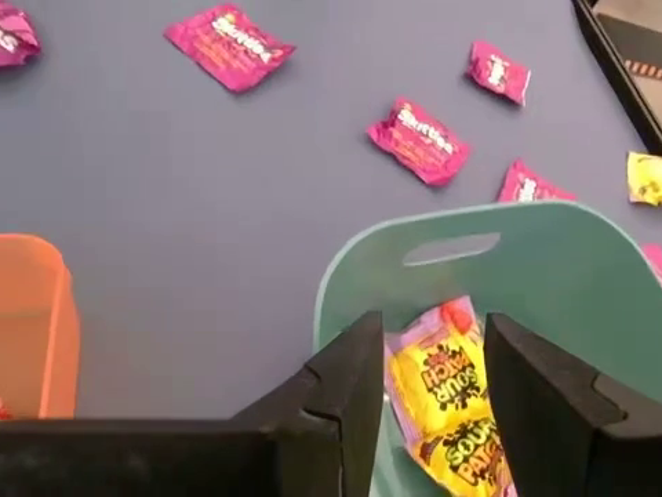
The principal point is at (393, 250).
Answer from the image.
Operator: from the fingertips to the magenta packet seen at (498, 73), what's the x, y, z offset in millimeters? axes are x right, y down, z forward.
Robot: (98, -207, 367)
